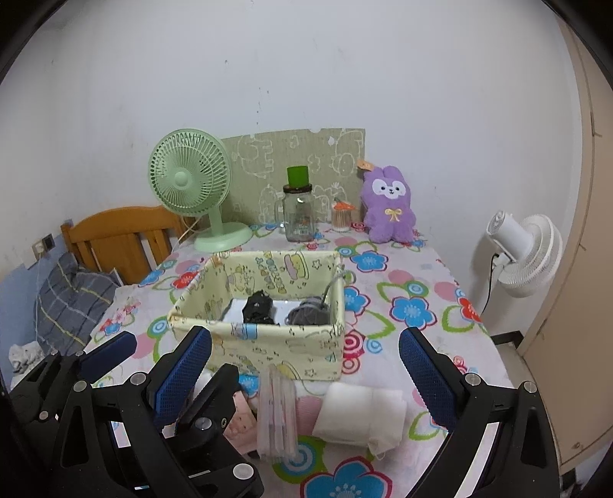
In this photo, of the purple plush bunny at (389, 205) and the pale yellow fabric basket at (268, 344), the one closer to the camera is the pale yellow fabric basket.
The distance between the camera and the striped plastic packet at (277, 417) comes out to 0.18 m.
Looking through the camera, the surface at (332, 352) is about 0.22 m away.
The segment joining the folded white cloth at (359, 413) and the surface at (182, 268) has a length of 0.50 m.
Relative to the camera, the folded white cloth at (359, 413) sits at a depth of 0.20 m.
